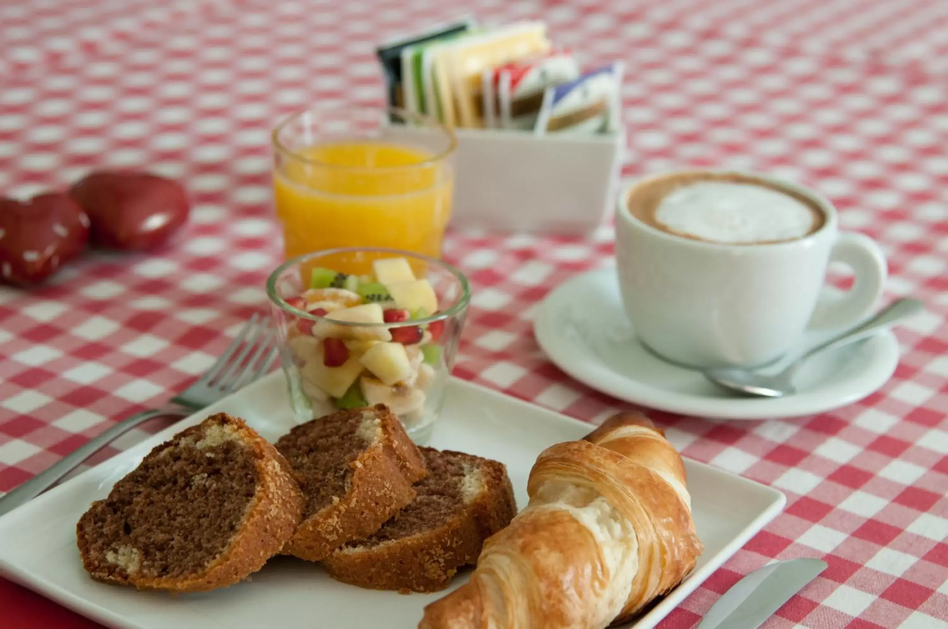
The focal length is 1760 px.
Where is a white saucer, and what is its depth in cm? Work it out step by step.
Location: (673, 388)
Opposite edges: (534, 332), (881, 386)
Span in pixels = √((881 − 534)² + (386 − 332)²) = 351 px
True span ≈ 14.4 cm
Distance = focal length × true span ÷ span in pixels = 1760 × 14.4 ÷ 351 = 72.2 cm
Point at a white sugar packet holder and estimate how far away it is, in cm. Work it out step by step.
Location: (529, 177)
Opposite edges: (387, 137), (616, 185)
Span in pixels = √((616 − 387)² + (185 − 137)²) = 234 px
True span ≈ 11.3 cm
Distance = focal length × true span ÷ span in pixels = 1760 × 11.3 ÷ 234 = 85.0 cm
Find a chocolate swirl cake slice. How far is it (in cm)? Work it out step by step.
Location: (193, 512)
Opposite edges: (83, 561), (288, 470)
Span in pixels = √((288 − 83)² + (561 − 470)²) = 224 px
True span ≈ 7.5 cm
Distance = focal length × true span ÷ span in pixels = 1760 × 7.5 ÷ 224 = 58.9 cm
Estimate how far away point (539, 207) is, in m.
0.854
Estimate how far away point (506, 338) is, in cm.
76.3
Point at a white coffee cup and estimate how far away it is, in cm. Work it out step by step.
Location: (737, 283)
Opposite edges: (619, 285), (884, 281)
Span in pixels = √((884 − 619)² + (285 − 281)²) = 265 px
True span ≈ 10.7 cm
Distance = focal length × true span ÷ span in pixels = 1760 × 10.7 ÷ 265 = 71.1 cm
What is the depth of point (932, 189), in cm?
92.5
